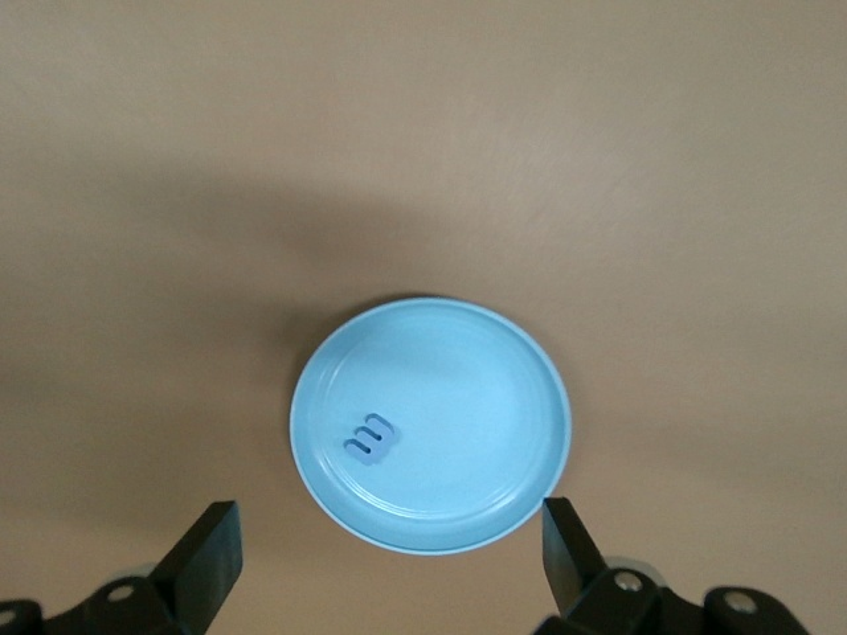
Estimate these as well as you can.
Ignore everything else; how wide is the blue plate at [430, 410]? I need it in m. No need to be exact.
0.20 m
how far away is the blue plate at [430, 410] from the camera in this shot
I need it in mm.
374 mm
